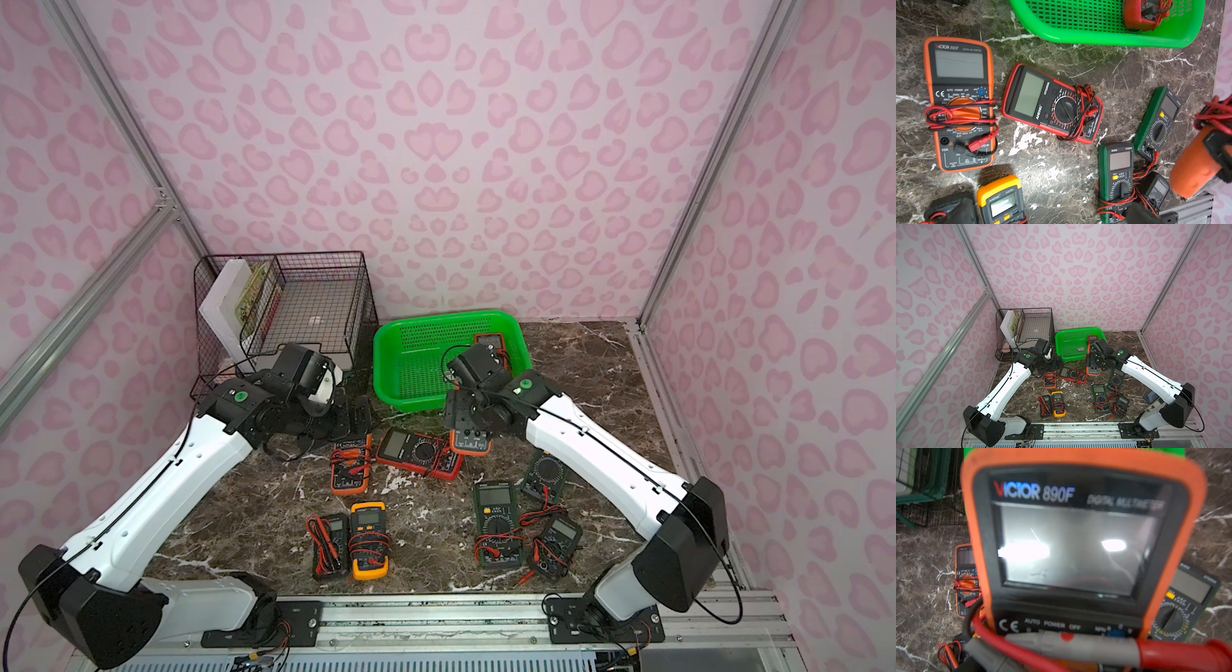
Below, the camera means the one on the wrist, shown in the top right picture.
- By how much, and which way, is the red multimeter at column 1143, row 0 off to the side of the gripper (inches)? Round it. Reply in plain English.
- To line the gripper up with the red multimeter at column 1143, row 0, it needs to move 7 inches right.
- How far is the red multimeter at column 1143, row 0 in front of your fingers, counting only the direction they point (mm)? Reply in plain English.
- In the gripper's forward direction, the gap from the tips to the red multimeter at column 1143, row 0 measures 300 millimeters.
